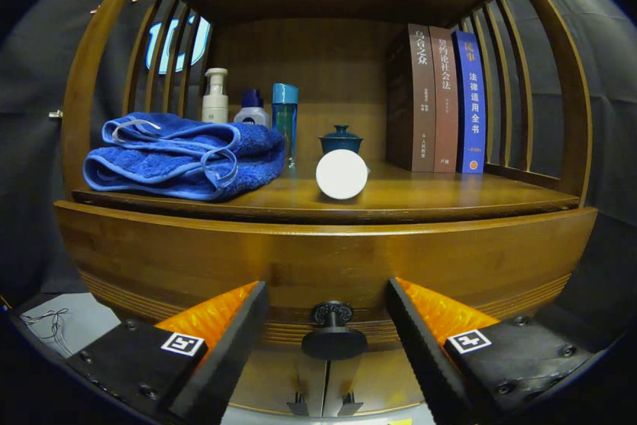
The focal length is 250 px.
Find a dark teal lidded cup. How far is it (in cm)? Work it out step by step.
Location: (341, 140)
Endpoints: (320, 140), (362, 138)
Size in pixels = √((362 − 320)² + (140 − 138)²) = 42 px
Real size ≈ 6.4 cm
Depth = focal length × real size ÷ size in pixels = 250 × 6.4 ÷ 42 = 38.1 cm
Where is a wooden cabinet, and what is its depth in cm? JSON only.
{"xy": [322, 257], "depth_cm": 13.0}
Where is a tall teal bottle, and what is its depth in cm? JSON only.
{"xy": [284, 119], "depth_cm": 34.9}
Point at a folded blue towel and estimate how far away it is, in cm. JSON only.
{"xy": [185, 157], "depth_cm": 16.4}
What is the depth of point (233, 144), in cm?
18.1
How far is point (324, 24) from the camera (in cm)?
43.4
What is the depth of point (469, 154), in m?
0.328
